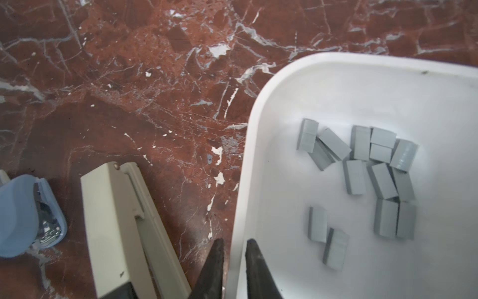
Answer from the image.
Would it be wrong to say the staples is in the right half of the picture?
no
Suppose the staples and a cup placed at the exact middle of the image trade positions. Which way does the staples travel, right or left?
left
